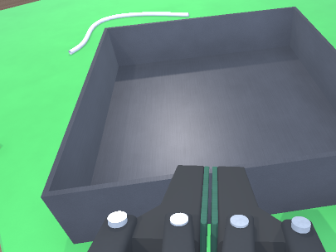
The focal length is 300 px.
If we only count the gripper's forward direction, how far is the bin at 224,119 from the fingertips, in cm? Still 20.4 cm.
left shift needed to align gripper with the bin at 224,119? no
